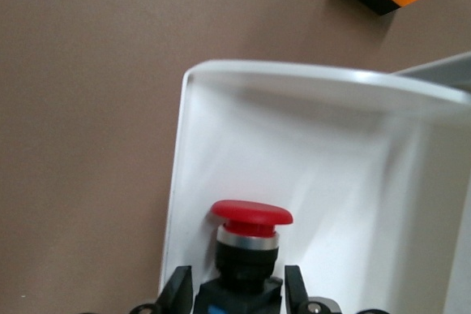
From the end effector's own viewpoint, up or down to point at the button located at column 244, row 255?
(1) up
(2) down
(1)
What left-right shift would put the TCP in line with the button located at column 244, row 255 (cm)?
0.4 cm right
